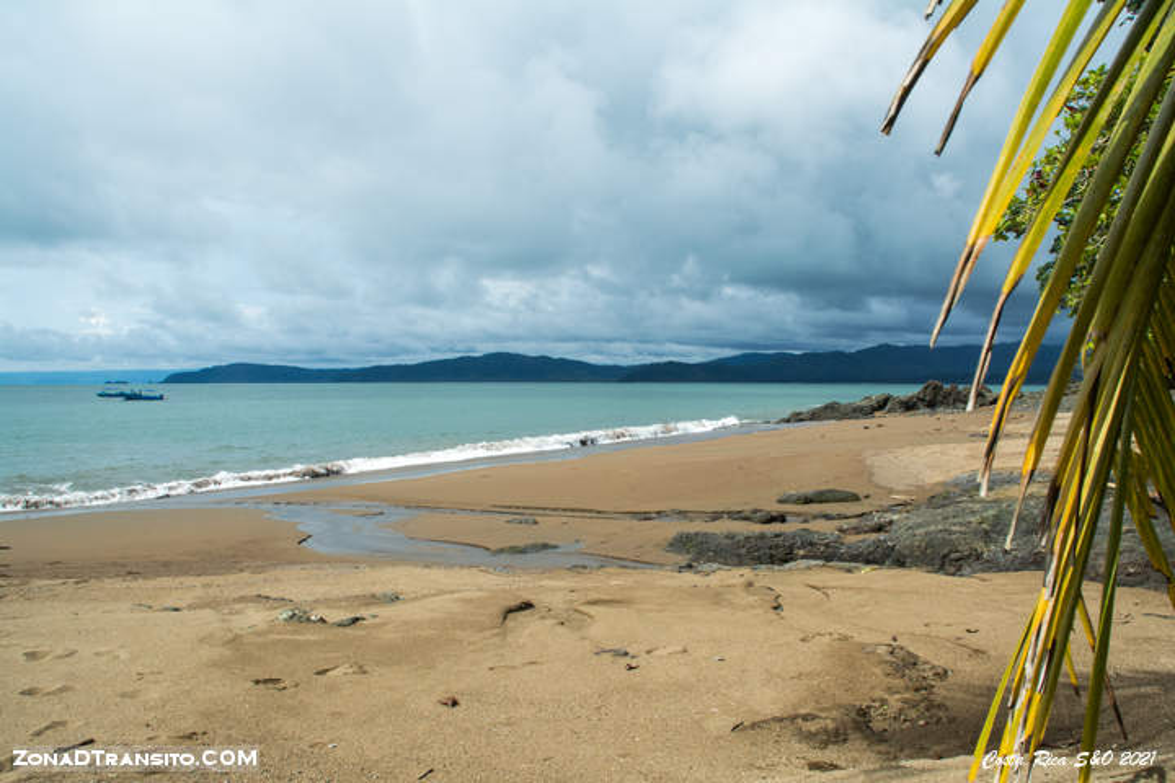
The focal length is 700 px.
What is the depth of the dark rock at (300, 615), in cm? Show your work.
Edges: (278, 616), (327, 619)
Real size ≈ 38.8 cm
Size in the image = √((327 − 278)² + (619 − 616)²) = 49 px
Depth = focal length × real size ÷ size in the image = 700 × 38.8 ÷ 49 = 554.3 cm
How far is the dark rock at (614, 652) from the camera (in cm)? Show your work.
Edges: (595, 652), (632, 654)
Real size ≈ 25.3 cm
Size in the image = √((632 − 595)² + (654 − 652)²) = 37 px
Depth = focal length × real size ÷ size in the image = 700 × 25.3 ÷ 37 = 478.6 cm
